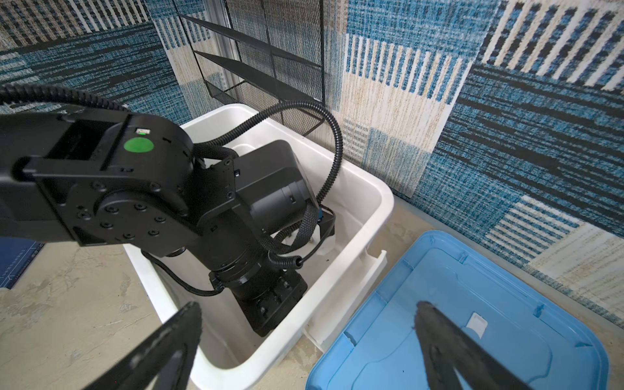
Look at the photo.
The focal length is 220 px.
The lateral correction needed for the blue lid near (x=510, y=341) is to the right.
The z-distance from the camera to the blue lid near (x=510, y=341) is 29.4 centimetres.
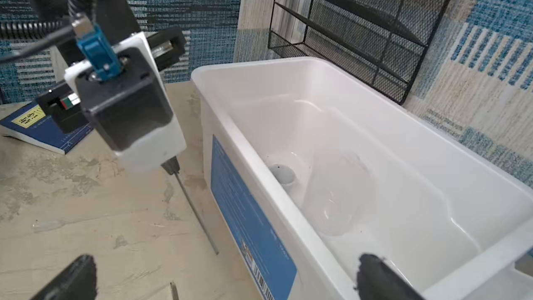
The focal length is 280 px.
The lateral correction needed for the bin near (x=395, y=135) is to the right.
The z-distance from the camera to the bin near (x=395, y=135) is 39.0 centimetres.
